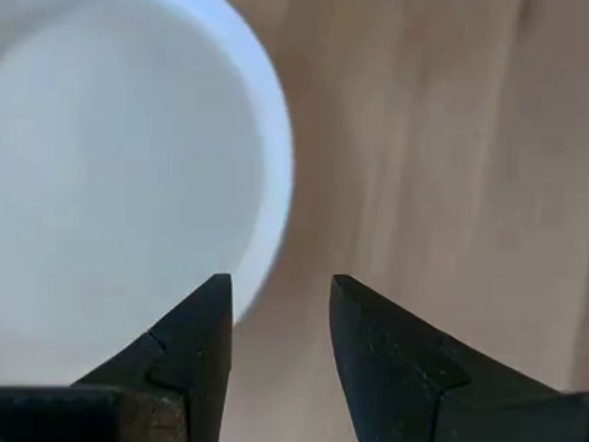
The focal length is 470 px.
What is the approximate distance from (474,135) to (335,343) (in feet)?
0.415

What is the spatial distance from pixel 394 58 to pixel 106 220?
139 mm

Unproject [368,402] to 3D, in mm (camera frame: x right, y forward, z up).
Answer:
(13, 84, -32)

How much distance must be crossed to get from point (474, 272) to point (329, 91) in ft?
0.302

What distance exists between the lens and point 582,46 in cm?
19.5

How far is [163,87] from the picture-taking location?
0.646ft

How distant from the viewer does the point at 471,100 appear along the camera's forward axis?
0.638ft

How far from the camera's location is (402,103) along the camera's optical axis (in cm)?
19.5

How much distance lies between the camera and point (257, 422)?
0.614 feet

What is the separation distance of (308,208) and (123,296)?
8.6 centimetres

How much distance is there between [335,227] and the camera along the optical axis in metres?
0.192

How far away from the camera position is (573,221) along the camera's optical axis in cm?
19.0

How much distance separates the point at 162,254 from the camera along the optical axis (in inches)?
7.55

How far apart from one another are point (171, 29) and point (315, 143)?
8.0 centimetres

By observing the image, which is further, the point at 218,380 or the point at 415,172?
the point at 415,172

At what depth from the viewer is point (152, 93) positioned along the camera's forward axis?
7.75 inches

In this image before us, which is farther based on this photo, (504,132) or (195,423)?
(504,132)

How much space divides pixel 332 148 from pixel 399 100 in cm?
3.3

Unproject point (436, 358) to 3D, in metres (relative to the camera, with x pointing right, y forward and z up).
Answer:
(0.020, 0.070, -0.020)

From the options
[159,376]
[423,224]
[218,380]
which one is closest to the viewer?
[159,376]

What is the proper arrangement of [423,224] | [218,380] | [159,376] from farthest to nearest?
1. [423,224]
2. [218,380]
3. [159,376]

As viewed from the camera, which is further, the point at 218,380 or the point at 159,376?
the point at 218,380

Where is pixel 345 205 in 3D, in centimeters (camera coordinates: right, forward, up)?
(2.0, 19.3, 0.6)
